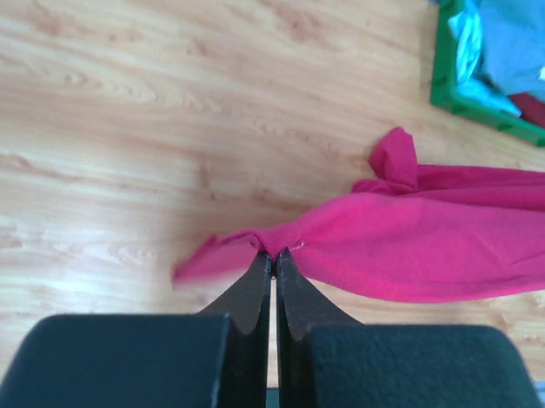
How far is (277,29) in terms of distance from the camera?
0.524 meters

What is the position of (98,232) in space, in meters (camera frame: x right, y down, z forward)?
(-0.214, 0.035, 0.418)

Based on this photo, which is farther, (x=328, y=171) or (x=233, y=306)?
(x=328, y=171)

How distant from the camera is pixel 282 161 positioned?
20.14 inches

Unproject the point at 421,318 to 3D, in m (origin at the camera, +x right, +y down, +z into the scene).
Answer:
(0.261, 0.201, 0.586)

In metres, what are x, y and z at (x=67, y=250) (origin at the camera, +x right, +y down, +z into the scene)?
(-0.245, 0.056, 0.405)

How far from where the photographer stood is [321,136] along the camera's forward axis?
1.766 ft

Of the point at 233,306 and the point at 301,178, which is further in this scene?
the point at 301,178

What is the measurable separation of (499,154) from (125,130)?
0.700 metres

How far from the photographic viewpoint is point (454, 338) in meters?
0.032

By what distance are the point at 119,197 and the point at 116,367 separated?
438 mm

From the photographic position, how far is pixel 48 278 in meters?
0.396

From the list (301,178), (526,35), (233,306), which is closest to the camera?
(233,306)

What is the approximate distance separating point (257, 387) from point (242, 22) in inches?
21.23

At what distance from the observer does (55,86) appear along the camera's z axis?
0.412m

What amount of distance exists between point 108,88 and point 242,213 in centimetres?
23.6

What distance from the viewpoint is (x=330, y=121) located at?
0.547m

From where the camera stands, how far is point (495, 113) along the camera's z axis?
614 millimetres

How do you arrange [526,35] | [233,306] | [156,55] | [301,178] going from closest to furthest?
[233,306], [156,55], [301,178], [526,35]

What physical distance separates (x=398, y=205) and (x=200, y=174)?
0.267 metres

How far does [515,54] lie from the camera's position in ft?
1.940

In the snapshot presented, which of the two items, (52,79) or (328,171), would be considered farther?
(328,171)

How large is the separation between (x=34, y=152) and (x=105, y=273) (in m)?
0.166
